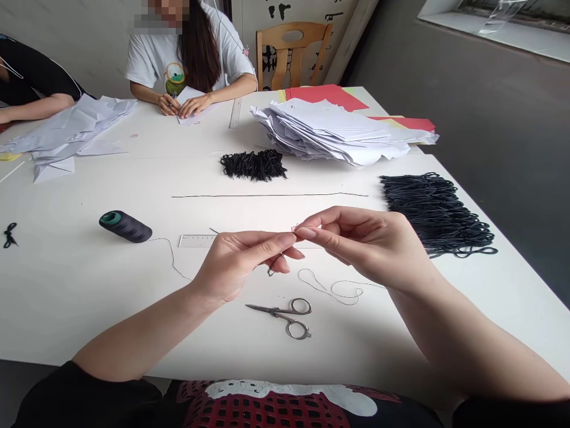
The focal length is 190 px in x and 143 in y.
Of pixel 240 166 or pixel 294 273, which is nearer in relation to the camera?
pixel 294 273

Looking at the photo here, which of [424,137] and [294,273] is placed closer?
[294,273]

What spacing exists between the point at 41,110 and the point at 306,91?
109.1cm

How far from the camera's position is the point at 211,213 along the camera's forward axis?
1.312 feet

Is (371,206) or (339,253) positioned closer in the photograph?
(339,253)

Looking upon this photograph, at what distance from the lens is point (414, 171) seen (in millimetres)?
573

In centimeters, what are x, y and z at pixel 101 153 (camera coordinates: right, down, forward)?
(-60.1, -27.0, 48.6)

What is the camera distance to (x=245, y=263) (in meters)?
0.163

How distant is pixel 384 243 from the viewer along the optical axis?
0.176 meters

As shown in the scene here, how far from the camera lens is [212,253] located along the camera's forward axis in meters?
0.179

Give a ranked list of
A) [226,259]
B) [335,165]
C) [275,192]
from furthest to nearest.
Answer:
[335,165] → [275,192] → [226,259]

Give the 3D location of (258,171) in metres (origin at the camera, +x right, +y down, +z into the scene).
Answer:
(-0.068, -0.141, 0.472)

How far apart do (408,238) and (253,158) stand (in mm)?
432

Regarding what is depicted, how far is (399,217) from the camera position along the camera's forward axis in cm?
18.3

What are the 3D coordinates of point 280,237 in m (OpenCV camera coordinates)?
(-0.006, 0.029, 0.182)

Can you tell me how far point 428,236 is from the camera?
442 millimetres

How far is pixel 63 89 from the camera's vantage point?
0.660m

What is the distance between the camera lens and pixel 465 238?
0.452 meters

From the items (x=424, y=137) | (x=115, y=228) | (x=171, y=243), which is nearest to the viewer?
(x=115, y=228)

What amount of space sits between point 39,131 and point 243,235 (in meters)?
1.039

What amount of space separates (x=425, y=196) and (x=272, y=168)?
33.4cm

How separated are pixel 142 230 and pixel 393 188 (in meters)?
0.557

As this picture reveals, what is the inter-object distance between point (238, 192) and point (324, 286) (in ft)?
1.014
